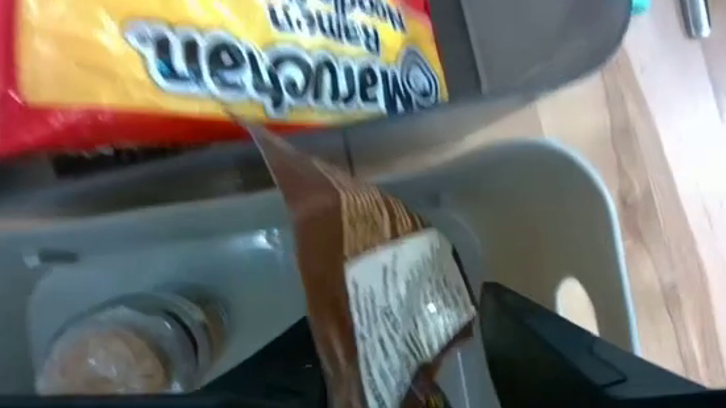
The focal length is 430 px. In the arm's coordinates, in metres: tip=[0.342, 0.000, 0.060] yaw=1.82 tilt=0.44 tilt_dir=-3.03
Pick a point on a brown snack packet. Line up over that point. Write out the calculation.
Brown snack packet: at (377, 303)
Where the gripper would land: (427, 305)
Gap right in the picture ≈ -0.014 m
Gap up in the picture ≈ 0.002 m
Picture right, in the arm's axes = (cos(yaw), sin(yaw)) = (cos(1.82), sin(1.82)) = (-0.247, 0.969)
Picture up, in the arm's axes = (-sin(yaw), cos(yaw)) = (-0.969, -0.247)
Move = gap right · picture right + gap up · picture up = -0.014 · (-0.247, 0.969) + 0.002 · (-0.969, -0.247) = (0.002, -0.014) m
Goal = tip + move = (0.342, 0.000) + (0.002, -0.014) = (0.344, -0.014) m
Distance to move = √(0.002² + (-0.014)²) = 0.014 m
Lined up before moving (within 0.02 m)? 0.014 < 0.02, so yes
